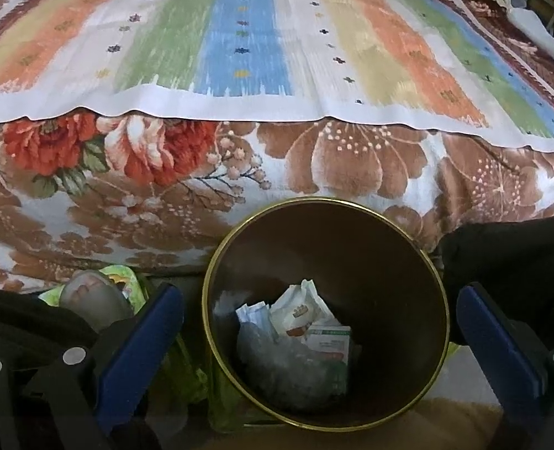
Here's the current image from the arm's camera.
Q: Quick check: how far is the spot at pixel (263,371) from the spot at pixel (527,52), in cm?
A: 118.0 centimetres
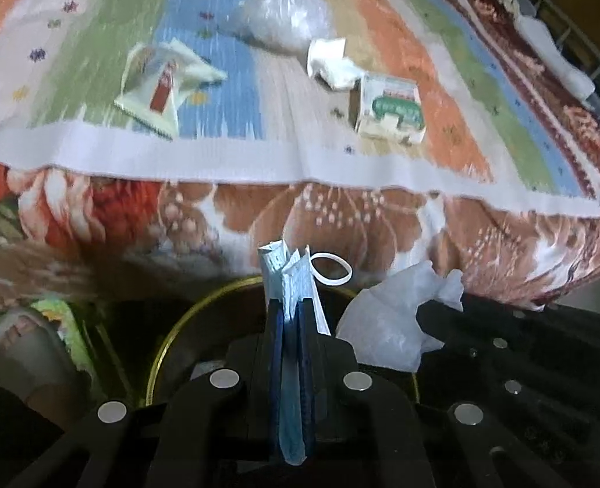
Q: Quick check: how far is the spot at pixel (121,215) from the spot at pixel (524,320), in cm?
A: 27.1 centimetres
